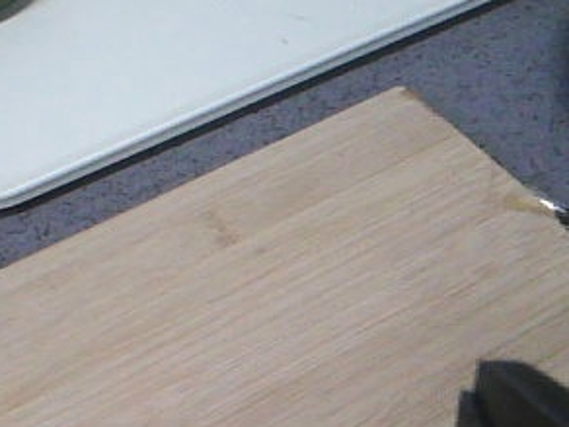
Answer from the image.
Comparing the point at <139, 252> with the point at <299, 67>, the nearer to the camera is the point at <139, 252>.
The actual distance between the point at <262, 2> and the point at <299, 67> is close to 6 centimeters.
The point at <137, 285> is at a depth of 31 centimeters.
The distance between the camera and the point at <55, 14> comes out to 44 centimeters.
Of the point at <117, 227> and the point at <334, 88>, the more remote from the camera is the point at <334, 88>.
Relative to the camera, the point at <262, 2> sits at a depth of 44 centimeters.
Between the point at <139, 252> and the point at <55, 14>, the distance is 16 centimeters.
